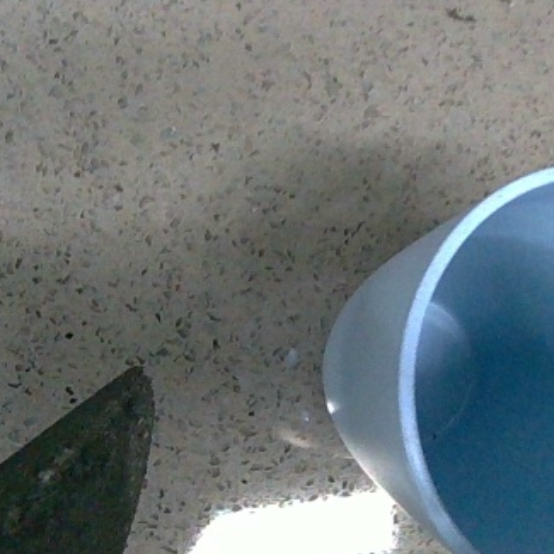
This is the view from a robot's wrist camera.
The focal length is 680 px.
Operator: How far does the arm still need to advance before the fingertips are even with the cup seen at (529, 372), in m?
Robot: The cup seen at (529, 372) is 0.072 m ahead.
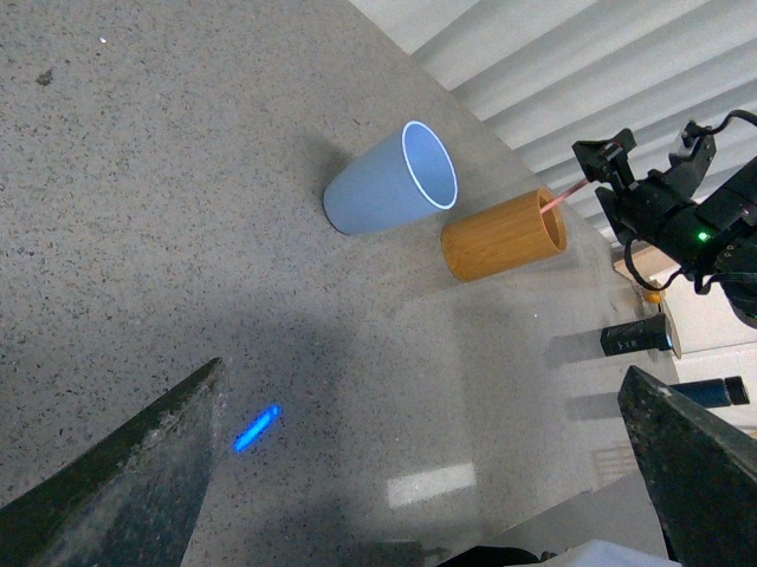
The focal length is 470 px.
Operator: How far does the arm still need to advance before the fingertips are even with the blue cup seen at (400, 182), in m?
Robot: The blue cup seen at (400, 182) is 0.276 m ahead.
